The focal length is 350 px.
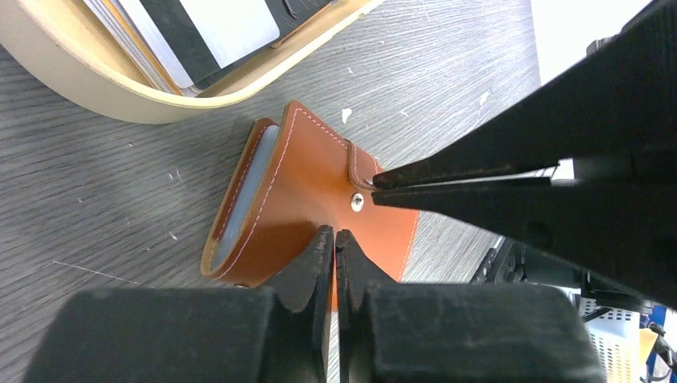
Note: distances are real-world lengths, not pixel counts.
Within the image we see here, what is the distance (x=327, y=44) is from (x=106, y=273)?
5.96 inches

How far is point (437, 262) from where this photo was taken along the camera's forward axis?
28.1cm

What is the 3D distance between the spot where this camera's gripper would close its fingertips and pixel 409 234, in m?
0.056

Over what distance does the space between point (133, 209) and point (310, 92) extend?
0.335ft

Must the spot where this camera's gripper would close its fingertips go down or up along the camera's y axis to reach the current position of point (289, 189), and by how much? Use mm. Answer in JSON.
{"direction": "up", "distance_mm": 19}

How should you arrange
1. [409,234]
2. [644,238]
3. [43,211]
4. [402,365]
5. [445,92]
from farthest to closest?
[445,92] → [409,234] → [43,211] → [644,238] → [402,365]

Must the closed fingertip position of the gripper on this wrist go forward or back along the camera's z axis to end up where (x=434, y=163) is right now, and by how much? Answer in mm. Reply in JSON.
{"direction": "back", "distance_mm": 32}

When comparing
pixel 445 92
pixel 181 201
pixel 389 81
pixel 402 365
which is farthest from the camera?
pixel 445 92

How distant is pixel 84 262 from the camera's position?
0.349ft

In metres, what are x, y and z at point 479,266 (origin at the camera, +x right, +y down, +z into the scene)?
(0.145, 0.075, 0.352)

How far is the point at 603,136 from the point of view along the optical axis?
6.6 cm

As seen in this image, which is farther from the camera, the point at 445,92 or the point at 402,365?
the point at 445,92

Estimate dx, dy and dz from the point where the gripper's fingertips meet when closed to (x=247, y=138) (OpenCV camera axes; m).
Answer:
(-0.038, -0.042, 0.002)

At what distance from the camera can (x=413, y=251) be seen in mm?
253

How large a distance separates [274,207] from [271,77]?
0.048 m

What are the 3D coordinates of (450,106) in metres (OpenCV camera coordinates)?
(0.100, -0.078, 0.307)

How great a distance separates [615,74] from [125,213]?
0.447ft

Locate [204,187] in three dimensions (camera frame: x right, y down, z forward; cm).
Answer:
(-5.3, -0.2, 13.6)

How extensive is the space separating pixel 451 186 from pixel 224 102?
0.075 m

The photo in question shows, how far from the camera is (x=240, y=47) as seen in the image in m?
0.129

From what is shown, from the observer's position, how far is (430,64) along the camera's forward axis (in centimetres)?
27.9

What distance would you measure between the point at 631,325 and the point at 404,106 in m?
0.731

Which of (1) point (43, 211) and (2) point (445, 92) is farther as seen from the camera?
(2) point (445, 92)

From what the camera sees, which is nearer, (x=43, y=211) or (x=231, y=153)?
(x=43, y=211)

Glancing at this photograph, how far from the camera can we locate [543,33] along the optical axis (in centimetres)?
55.2

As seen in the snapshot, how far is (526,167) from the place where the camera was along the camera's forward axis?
8.9 centimetres

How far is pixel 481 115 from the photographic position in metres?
0.362
